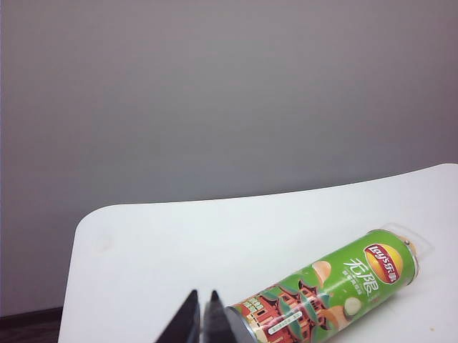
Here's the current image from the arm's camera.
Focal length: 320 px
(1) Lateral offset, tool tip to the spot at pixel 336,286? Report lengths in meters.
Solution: 0.099 m right
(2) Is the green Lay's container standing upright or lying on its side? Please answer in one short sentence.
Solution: The container is lying on its side.
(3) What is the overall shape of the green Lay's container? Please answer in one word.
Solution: Cylindrical
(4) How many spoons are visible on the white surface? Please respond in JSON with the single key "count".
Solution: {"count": 0}
